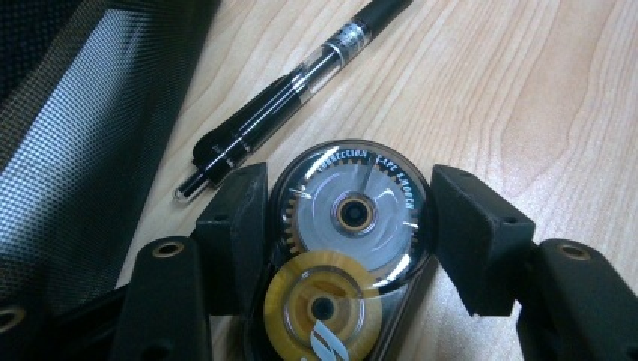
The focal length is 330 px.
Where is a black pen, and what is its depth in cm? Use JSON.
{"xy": [221, 149], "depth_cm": 10.8}
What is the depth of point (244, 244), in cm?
7.6
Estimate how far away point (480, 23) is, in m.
0.14
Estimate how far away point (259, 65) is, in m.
0.13
